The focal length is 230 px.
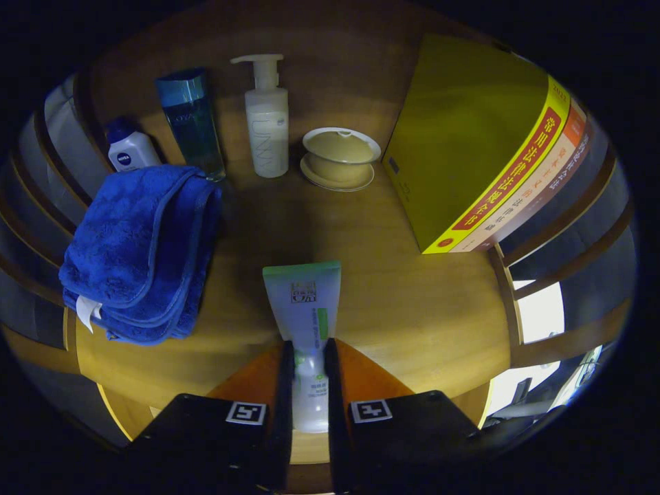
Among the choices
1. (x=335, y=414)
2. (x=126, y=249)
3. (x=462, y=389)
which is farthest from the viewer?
(x=462, y=389)

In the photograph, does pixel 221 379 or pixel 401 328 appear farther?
pixel 401 328

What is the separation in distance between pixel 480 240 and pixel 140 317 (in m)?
0.34

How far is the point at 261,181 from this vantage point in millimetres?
263

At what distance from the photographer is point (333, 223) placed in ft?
0.79

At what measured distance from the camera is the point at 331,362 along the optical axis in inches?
4.11

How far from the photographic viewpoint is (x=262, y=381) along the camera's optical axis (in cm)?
8.3

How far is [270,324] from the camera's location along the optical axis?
180 millimetres

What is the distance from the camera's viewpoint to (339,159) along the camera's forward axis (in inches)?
8.32

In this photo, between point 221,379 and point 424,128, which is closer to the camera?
point 221,379

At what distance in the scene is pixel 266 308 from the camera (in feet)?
0.61

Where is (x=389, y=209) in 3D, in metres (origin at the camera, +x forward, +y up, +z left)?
(0.260, 0.052, -0.071)

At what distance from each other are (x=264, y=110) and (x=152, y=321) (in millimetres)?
237

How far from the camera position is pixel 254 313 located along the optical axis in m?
0.18

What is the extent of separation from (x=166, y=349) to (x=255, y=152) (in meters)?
0.26

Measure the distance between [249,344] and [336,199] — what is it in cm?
19.8

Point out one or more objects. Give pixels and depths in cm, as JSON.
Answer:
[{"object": "wooden countertop", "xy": [415, 309], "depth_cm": 20.2}, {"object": "white-and-green tube", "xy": [304, 324], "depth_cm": 12.4}, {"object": "saucer", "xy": [310, 173], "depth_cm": 25.8}, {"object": "big yellow-green box", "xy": [469, 130], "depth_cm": 12.6}, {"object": "folded blue towel", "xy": [143, 251], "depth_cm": 12.6}]

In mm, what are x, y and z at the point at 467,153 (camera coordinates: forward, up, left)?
(138, 85, -110)
